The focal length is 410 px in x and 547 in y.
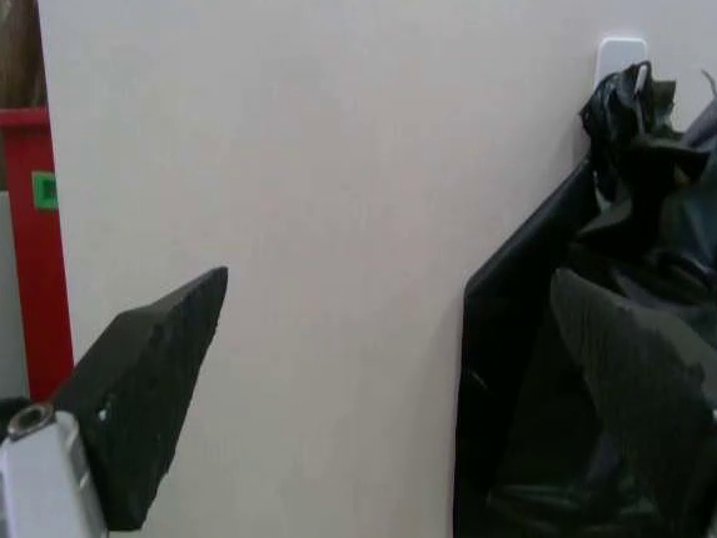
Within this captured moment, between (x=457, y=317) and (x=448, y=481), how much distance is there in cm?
15.7

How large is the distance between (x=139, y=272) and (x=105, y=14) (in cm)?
19.8

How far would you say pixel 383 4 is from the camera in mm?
417

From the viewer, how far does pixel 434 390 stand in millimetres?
478

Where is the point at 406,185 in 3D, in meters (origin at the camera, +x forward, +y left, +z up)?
(0.443, -0.052, 0.067)

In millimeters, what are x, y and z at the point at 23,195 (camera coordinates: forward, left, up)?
(600, 499, 82)

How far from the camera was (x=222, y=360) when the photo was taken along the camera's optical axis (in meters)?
0.464

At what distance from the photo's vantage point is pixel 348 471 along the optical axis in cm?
48.9

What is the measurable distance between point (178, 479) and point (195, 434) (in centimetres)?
5.1

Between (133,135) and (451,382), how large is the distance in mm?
404

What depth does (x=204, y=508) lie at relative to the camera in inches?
19.30

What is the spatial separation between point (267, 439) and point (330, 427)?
7.7 cm

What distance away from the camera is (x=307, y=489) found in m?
0.492

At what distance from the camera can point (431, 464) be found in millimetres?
491

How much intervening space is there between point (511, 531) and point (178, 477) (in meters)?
0.400

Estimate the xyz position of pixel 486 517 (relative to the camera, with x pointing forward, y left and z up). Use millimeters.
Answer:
(476, -152, -221)

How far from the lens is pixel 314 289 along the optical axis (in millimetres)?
456

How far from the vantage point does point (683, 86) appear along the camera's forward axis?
17.31 inches
